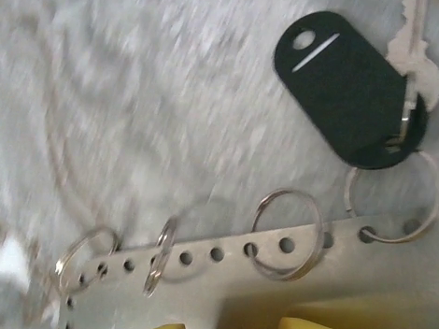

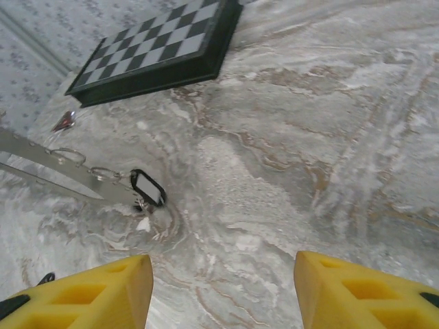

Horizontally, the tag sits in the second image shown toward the left.
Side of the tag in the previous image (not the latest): right.
